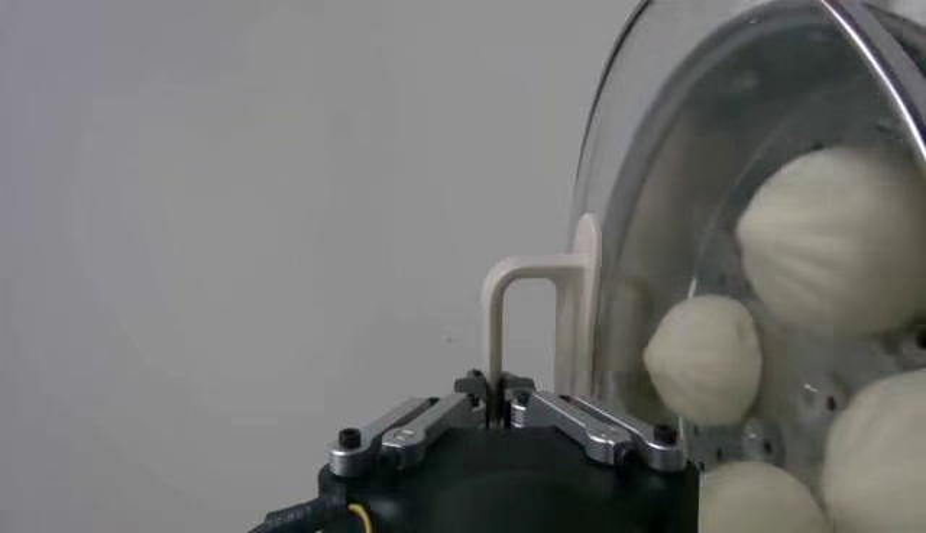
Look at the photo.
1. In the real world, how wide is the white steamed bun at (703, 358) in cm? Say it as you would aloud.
Six centimetres
